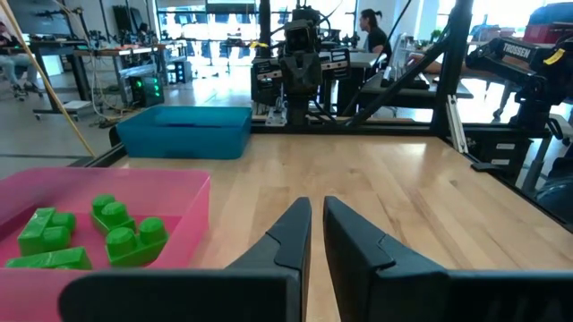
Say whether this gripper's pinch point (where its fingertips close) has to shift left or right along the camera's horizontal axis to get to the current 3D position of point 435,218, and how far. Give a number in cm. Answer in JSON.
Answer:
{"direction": "right", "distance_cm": 19.5}

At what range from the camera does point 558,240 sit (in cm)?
36.2

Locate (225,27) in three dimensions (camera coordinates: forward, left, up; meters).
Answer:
(4.217, 0.931, 1.997)

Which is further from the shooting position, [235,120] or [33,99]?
[33,99]

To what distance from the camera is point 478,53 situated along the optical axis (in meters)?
0.804

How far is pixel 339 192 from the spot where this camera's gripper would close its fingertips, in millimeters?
371

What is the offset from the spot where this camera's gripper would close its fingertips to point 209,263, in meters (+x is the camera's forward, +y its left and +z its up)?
(0.214, 0.098, -0.092)

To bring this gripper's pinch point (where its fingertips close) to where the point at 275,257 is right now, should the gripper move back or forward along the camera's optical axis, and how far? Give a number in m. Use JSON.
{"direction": "back", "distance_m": 0.046}

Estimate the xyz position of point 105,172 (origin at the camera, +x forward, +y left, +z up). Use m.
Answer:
(0.391, 0.249, -0.011)

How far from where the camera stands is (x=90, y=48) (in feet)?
12.790

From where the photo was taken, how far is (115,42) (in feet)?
13.677

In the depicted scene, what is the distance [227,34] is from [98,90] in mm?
2156

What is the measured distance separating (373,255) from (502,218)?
448 mm

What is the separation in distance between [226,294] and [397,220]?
0.404 meters

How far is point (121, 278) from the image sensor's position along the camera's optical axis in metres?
0.035

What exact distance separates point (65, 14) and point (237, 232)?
15.960ft

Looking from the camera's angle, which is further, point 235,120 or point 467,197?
point 235,120

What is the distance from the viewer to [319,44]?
54.7cm

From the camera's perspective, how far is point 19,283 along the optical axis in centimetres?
23.2

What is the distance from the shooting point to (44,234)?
31.9cm

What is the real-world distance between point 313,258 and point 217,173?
0.916 feet

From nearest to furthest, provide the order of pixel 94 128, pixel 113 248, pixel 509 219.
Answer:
pixel 113 248 < pixel 509 219 < pixel 94 128

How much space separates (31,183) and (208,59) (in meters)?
4.577

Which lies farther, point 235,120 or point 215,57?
point 215,57

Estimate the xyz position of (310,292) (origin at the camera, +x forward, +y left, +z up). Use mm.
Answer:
(286, -21, -128)

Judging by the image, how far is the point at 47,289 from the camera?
0.236 m

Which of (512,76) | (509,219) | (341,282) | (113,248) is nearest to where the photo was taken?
(341,282)
